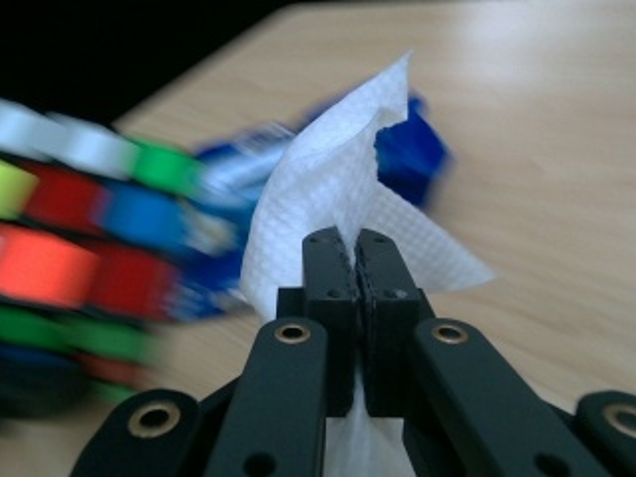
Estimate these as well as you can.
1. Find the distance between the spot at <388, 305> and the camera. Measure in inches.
2.9
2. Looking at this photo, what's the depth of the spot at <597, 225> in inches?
8.9
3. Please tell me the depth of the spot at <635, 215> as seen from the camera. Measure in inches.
8.7
